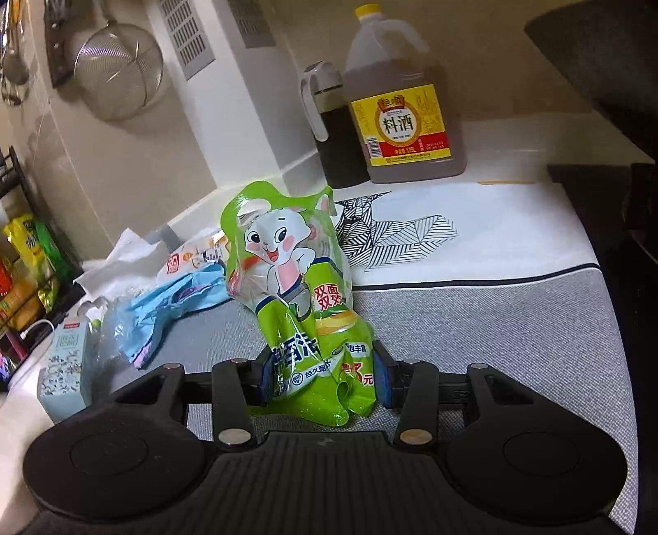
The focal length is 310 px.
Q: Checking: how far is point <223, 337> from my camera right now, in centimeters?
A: 22.3
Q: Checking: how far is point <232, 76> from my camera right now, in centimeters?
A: 37.0
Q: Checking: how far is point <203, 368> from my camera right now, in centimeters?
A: 19.9
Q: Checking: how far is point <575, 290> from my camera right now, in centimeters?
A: 14.0
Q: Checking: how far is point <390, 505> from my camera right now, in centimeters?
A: 3.9
